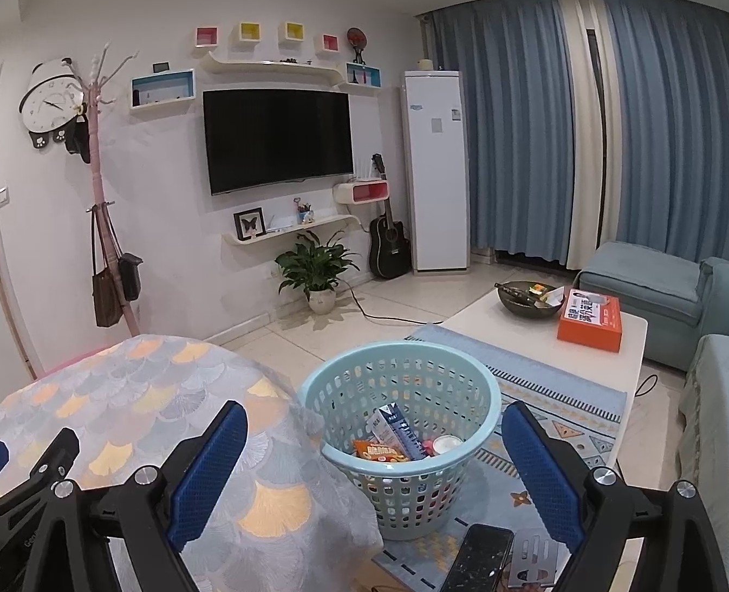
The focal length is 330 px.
Q1. distance from camera to the point at (650, 250)?
[A] 109.7 inches
[B] 64.0 inches
A1. [B] 64.0 inches

Q2. Determine whether the point at (253, 468) is located at a distance greater than 20 inches from the camera.
[A] No
[B] Yes
A2. [A] No

Q3. The point at (375, 438) or the point at (536, 250), which one's closer?
[A] the point at (375, 438)
[B] the point at (536, 250)
A3. [A] the point at (375, 438)

Q4. I need to know which of the point at (173, 109) and the point at (488, 531) is farther from the camera.
[A] the point at (173, 109)
[B] the point at (488, 531)
A4. [A] the point at (173, 109)

Q5. what depth is the point at (404, 450) at
[A] 18.0 inches
[B] 25.6 inches
[C] 12.7 inches
A5. [A] 18.0 inches

Q6. Could you tell me how far apart the point at (253, 468) and the point at (375, 438) really are?
[A] 19.9 inches
[B] 12.9 inches
[C] 30.8 inches
[D] 47.7 inches
A6. [B] 12.9 inches

